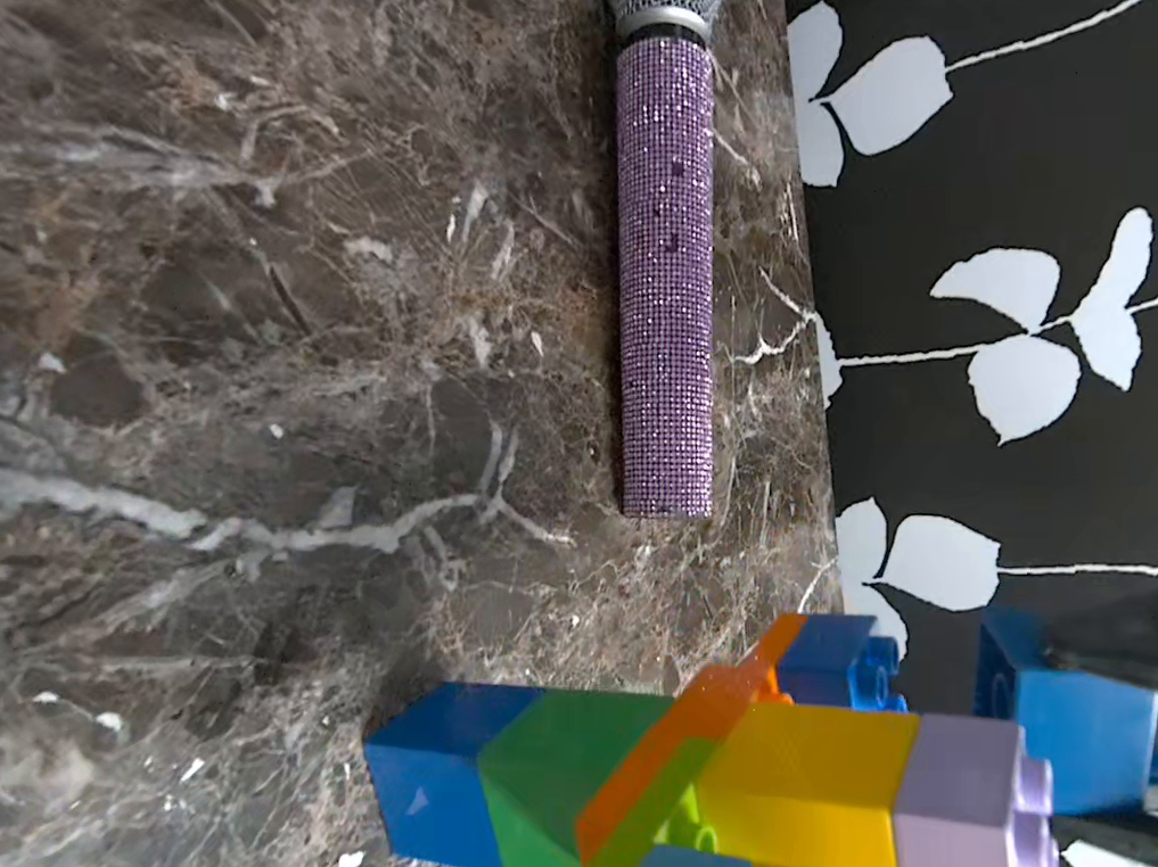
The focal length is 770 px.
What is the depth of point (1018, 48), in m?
0.581
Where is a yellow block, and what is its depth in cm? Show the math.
Pixel: (799, 783)
Opposite edges: (701, 773), (894, 799)
Span in the image = sqrt((894 - 701)^2 + (799 - 773)^2) = 195 px
Real span ≈ 3.8 cm
Distance = focal length * real span / span in the image = 770 * 3.8 / 195 = 15.0 cm
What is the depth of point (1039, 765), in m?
0.145
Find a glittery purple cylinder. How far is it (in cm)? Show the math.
Pixel: (663, 72)
Opposite edges: (664, 36), (671, 515)
Span in the image = sqrt((671 - 664)^2 + (515 - 36)^2) = 479 px
Real span ≈ 18.1 cm
Distance = focal length * real span / span in the image = 770 * 18.1 / 479 = 29.1 cm
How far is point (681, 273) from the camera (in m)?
0.307
